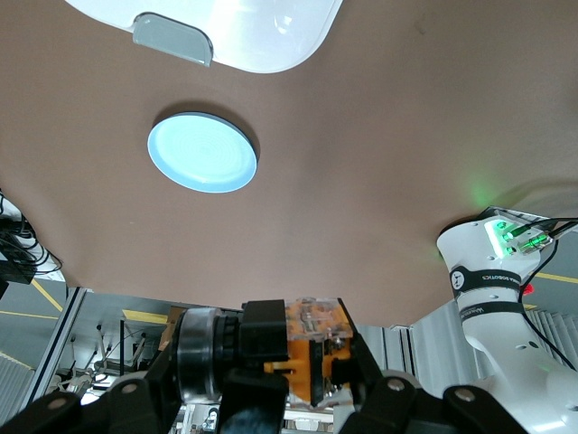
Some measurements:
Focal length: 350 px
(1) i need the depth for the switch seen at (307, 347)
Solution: 0.125 m
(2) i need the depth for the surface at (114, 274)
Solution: 1.052 m
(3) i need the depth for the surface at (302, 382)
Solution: 0.125 m
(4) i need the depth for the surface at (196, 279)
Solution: 1.055 m
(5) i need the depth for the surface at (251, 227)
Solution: 0.801 m
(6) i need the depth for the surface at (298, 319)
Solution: 0.139 m
